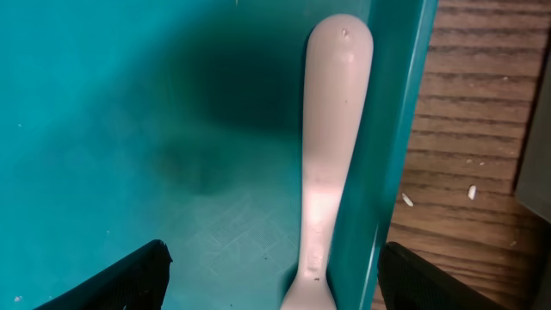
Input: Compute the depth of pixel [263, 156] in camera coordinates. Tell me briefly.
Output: 11.2 cm or so.
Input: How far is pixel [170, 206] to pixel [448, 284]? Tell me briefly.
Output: Just about 10.2 cm.
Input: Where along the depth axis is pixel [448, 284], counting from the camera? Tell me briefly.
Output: Close to 6.3 cm.
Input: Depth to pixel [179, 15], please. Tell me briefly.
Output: Close to 9.9 cm.
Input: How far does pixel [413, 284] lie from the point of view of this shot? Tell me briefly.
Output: Somewhere near 7.3 cm.
